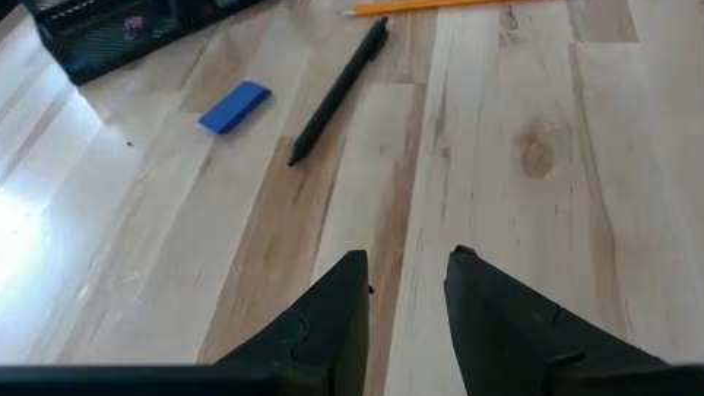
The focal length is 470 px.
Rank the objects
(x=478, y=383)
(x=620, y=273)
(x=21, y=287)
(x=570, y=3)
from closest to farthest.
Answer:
(x=478, y=383) → (x=620, y=273) → (x=21, y=287) → (x=570, y=3)

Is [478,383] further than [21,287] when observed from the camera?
No

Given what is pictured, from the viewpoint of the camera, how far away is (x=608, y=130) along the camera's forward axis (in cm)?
25.2

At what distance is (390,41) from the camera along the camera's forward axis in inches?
13.01

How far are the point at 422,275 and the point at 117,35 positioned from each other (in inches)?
11.93

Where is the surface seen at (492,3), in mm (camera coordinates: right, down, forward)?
(102, -141, 337)

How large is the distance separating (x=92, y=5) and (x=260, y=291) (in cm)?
29.6

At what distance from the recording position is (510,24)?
0.32m

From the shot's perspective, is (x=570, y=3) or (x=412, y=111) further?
(x=570, y=3)

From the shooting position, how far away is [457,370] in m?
0.19

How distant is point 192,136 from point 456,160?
6.57 inches

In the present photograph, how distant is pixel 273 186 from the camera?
0.27m

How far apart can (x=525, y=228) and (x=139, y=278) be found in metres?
0.20

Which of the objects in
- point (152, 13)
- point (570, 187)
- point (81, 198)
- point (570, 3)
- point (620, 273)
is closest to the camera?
point (620, 273)

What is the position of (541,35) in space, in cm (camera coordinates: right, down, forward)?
(12.6, -10.8, 30.7)

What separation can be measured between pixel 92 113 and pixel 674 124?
1.206 feet

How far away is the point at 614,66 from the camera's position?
11.00 inches

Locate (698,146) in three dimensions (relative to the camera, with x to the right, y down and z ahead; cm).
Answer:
(18.0, -2.7, 23.6)

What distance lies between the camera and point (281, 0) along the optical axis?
385mm

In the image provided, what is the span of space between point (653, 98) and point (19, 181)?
0.39 meters

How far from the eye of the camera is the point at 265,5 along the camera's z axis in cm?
38.5

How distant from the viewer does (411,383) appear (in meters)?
0.19
